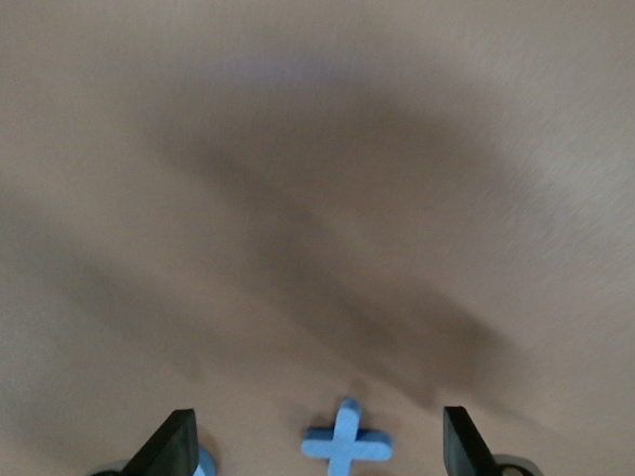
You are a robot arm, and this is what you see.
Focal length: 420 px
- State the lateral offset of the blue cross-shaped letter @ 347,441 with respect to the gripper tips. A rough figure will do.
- Roughly 1 cm to the right.
